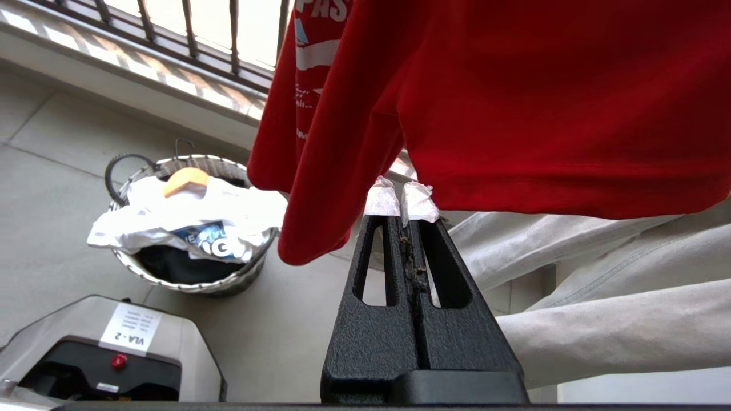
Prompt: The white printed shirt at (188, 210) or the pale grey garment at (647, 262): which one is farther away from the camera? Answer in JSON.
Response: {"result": "white printed shirt"}

